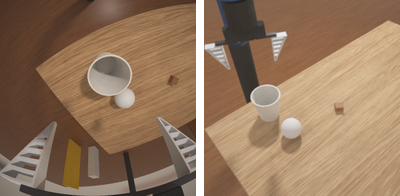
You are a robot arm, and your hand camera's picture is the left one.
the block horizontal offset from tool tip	right: 0.219 metres
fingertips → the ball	0.174 metres
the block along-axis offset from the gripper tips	0.181 metres
